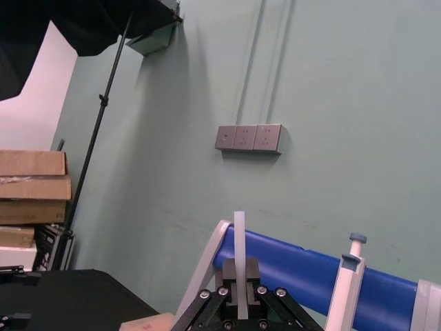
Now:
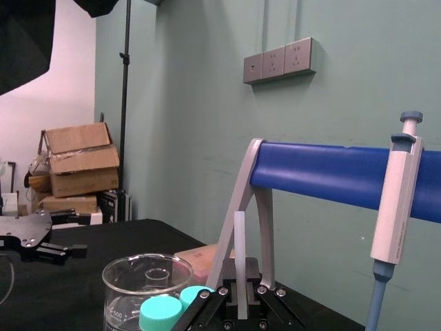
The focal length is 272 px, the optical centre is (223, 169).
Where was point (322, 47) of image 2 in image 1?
[289, 134]
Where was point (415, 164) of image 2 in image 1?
[359, 282]
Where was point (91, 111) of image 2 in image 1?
[50, 136]
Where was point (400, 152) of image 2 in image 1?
[348, 270]
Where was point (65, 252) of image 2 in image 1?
[3, 323]
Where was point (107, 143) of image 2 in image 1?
[62, 173]
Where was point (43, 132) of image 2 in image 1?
out of view
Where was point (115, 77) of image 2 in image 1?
[86, 109]
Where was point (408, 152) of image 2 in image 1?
[353, 271]
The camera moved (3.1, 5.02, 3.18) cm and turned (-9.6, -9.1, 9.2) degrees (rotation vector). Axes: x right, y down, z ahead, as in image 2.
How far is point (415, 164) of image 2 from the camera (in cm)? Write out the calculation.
Same point in image 1: (359, 282)
Lens distortion: small
Corrected for the turn = (359, 282) rotated by (9.6, 9.1, -9.2) degrees = (424, 213)
Disparity in y = 213 - 164 = 49 px
Pixels from centre = 213 - 169 = 44 px
Depth = (focal length * move down - pixels from centre * move ahead) / disparity = (272 * 5.02 - 44 * 3.18) / 49 = (1365.44 - 139.92) / 49 = 1225.52 / 49 = 25.0 cm
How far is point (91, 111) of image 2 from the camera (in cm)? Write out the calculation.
Same point in image 1: (50, 136)
Lens distortion: small
Corrected for the turn = (50, 136) rotated by (9.6, 9.1, -9.2) degrees = (96, 117)
Disparity in y = 117 - 111 = 6 px, too small to triangulate
Depth by eye ~ 260.0 cm
